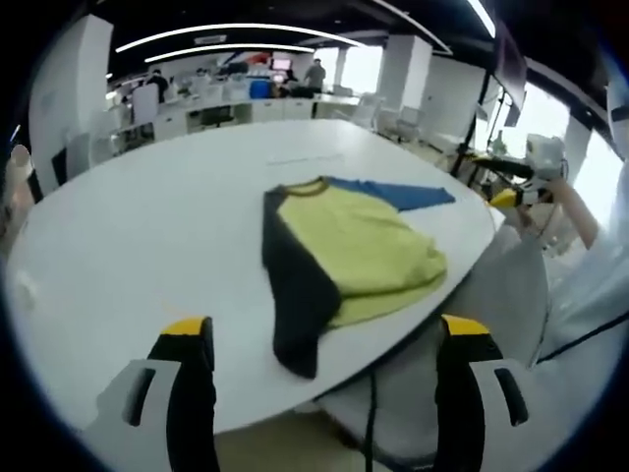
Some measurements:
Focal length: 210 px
pixel (209, 211) further than 20cm from cam
(Y/N)

Y.

Which sits closer to the camera, pixel (428, 357) or pixel (226, 258), in this frame?

Pixel (428, 357).

Could you check which is nearer to the camera, pixel (457, 129) or pixel (345, 52)?

Pixel (457, 129).

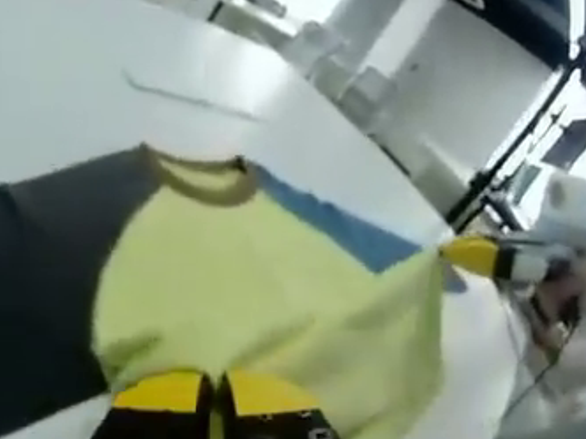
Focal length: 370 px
pixel (83, 360) further than 30cm from cam
(Y/N)

N.

Which sits closer to the camera, pixel (486, 43) or pixel (283, 205), in this frame?

Pixel (283, 205).

Could you check which is nearer to the camera, pixel (39, 168) or pixel (302, 223)?

Pixel (39, 168).

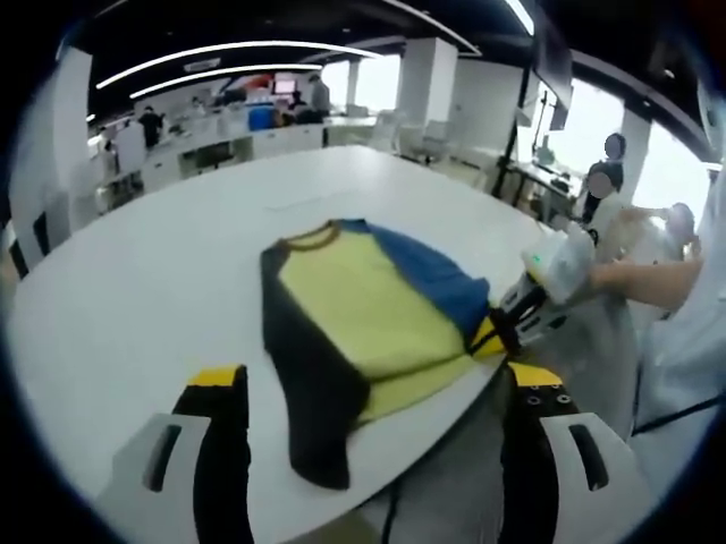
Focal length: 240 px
pixel (287, 241) further than 110cm from cam
(Y/N)

N.

Which sits closer to the camera, pixel (256, 336) or pixel (556, 252), in this frame?

Pixel (556, 252).

Could you check which is nearer to the camera, pixel (306, 120) or pixel (411, 94)?

Pixel (306, 120).

